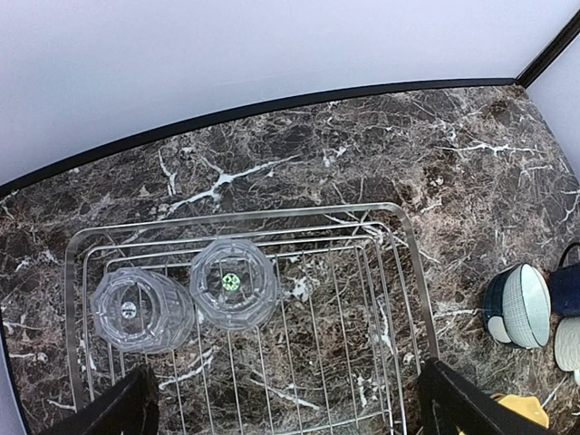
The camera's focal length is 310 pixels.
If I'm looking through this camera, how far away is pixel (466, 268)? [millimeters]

Roughly 380 millimeters from the viewpoint.

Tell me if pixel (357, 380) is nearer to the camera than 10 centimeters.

no

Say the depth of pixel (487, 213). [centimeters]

Roughly 41.6 centimeters from the viewpoint.

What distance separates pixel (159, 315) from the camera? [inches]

It's about 8.6 inches away.

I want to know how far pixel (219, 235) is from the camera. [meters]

Maybe 0.358 meters.

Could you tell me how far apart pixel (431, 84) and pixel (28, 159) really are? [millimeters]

Estimated: 689 millimeters.

